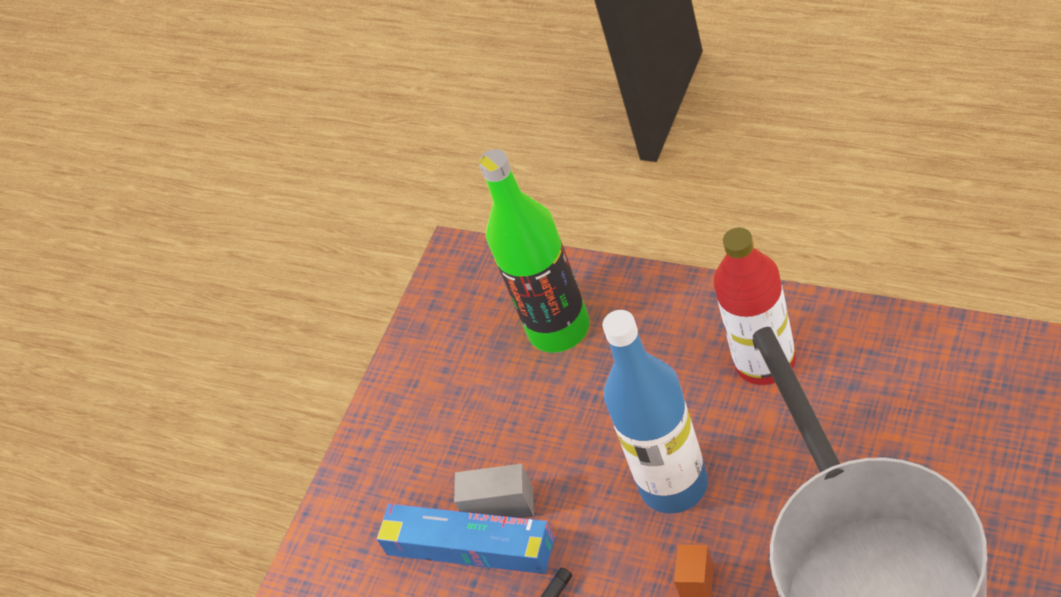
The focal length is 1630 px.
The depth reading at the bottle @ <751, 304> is 5.5 ft.
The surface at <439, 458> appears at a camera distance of 6.1 ft.
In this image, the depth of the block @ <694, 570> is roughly 5.4 ft.
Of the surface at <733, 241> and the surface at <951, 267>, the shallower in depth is the surface at <733, 241>.
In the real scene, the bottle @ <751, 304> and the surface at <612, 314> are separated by 0.7 ft, point to point.
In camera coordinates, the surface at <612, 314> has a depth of 5.0 ft.
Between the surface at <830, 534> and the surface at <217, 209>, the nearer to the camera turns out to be the surface at <830, 534>.
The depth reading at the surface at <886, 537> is 5.4 ft.
